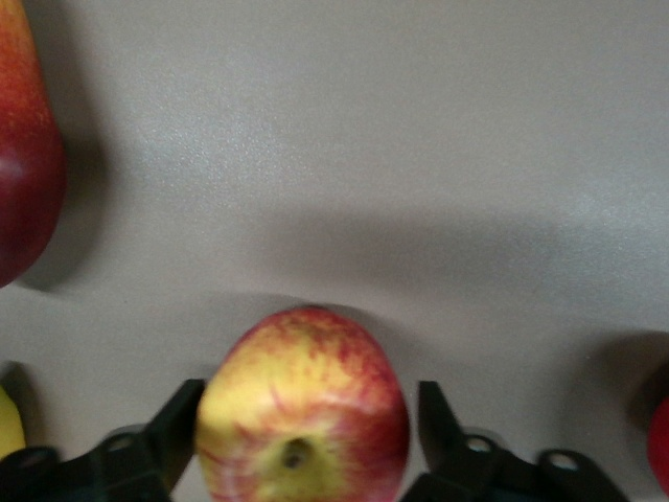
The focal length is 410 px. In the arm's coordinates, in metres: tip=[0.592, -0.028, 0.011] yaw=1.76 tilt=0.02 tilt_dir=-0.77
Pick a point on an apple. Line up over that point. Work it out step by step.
Apple: pixel (304, 419)
Spot straight below the gripper: (312, 408)
Error right in the picture ≈ 0.002 m
Error up in the picture ≈ 0.020 m, after correcting for the viewing angle (in raw pixels, the point is below the landing spot)
Picture right, in the arm's axes = (cos(yaw), sin(yaw)) = (cos(1.76), sin(1.76)) = (-0.188, 0.982)
Picture up, in the arm's axes = (-sin(yaw), cos(yaw)) = (-0.982, -0.188)
Move = error right × picture right + error up × picture up = 0.002 × (-0.188, 0.982) + 0.020 × (-0.982, -0.188) = (-0.020, -0.002) m
New position = tip + move = (0.592, -0.028) + (-0.020, -0.002) = (0.572, -0.030) m
Distance to move = √((-0.020)² + (-0.002)²) = 0.02010 m
Lined up to begin with (within 0.02 m)? 0.02010 ≥ 0.02, so no
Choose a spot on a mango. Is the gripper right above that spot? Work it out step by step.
Mango: pixel (21, 157)
Spot straight below the gripper: (312, 408)
Error right in the picture ≈ -0.091 m
Error up in the picture ≈ 0.100 m
Picture right, in the arm's axes = (cos(yaw), sin(yaw)) = (cos(1.76), sin(1.76)) = (-0.188, 0.982)
Picture up, in the arm's axes = (-sin(yaw), cos(yaw)) = (-0.982, -0.188)
Move = error right × picture right + error up × picture up = -0.091 × (-0.188, 0.982) + 0.100 × (-0.982, -0.188) = (-0.081, -0.108) m
New position = tip + move = (0.592, -0.028) + (-0.081, -0.108) = (0.511, -0.136) m
Distance to move = √((-0.081)² + (-0.108)²) = 0.135 m
Lined up (within 0.02 m)? 0.135 ≥ 0.02, so no
